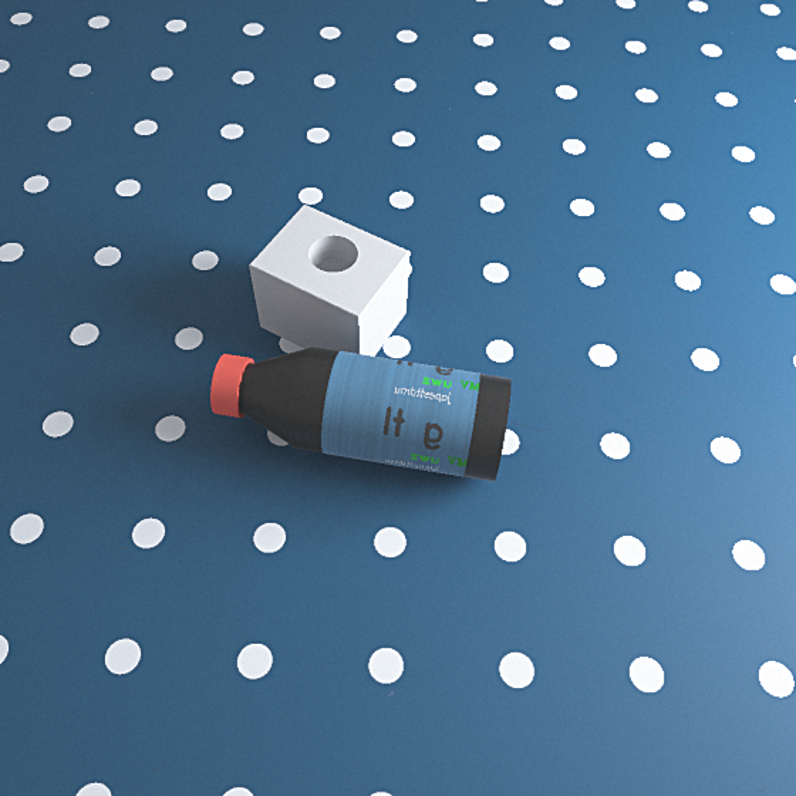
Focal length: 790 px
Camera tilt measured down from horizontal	58°
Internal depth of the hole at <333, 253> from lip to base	18 millimeters
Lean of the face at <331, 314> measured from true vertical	0°
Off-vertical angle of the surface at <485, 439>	46°
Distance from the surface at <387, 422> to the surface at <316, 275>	89 millimeters
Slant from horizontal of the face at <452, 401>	10°
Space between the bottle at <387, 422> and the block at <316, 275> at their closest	9 millimeters
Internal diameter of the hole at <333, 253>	25 millimeters
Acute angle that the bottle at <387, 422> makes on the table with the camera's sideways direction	10°
